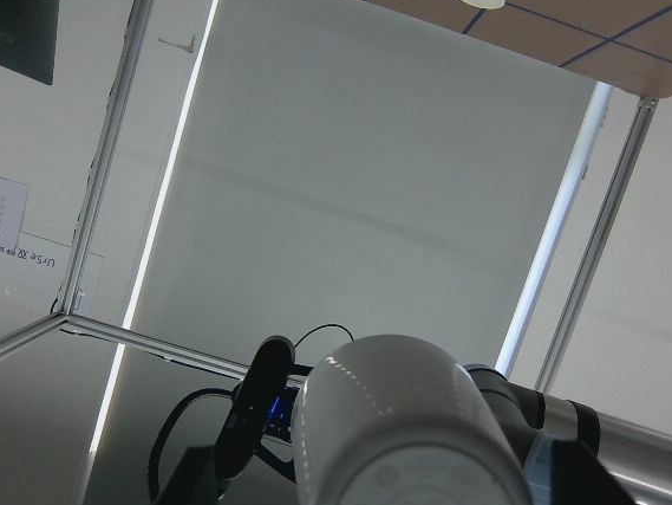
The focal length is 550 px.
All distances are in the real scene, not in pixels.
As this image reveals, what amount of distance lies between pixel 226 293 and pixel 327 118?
36.25 inches

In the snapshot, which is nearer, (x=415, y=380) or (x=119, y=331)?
(x=415, y=380)

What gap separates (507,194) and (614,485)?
8.158 feet

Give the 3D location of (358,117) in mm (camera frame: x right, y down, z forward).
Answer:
(99, -597, 2441)

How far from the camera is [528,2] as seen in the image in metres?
0.990

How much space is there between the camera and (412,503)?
0.617 feet

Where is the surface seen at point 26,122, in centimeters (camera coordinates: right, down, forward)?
(-133.0, -55.9, 237.1)

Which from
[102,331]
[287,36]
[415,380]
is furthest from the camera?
[287,36]

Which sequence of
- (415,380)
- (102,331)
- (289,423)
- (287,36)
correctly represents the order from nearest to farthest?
(415,380) → (289,423) → (102,331) → (287,36)

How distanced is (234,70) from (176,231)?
2.495 feet

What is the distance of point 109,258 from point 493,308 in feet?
5.844

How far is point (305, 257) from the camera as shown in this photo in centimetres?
252.6

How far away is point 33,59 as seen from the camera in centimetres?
112.5

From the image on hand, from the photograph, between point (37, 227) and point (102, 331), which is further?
point (37, 227)

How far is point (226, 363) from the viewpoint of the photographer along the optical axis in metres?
1.317

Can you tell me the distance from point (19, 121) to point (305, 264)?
1.376m

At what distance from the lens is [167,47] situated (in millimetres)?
2399

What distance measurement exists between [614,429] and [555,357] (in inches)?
35.53

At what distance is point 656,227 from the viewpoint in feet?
8.036

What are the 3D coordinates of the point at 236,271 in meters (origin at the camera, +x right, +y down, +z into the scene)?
(-0.457, 0.087, 2.534)

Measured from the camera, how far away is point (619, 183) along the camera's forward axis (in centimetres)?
131.3

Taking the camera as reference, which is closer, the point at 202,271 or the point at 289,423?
the point at 289,423

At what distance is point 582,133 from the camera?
7.970ft
